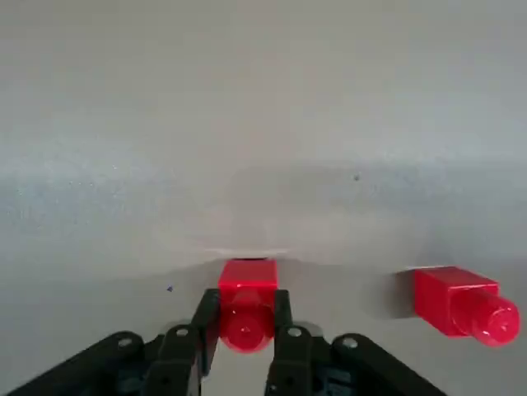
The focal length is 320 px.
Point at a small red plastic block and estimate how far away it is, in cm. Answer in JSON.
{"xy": [459, 301], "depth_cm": 17.6}
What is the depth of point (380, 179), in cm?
21.2
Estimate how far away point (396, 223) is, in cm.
21.4
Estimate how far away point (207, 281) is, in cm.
20.5
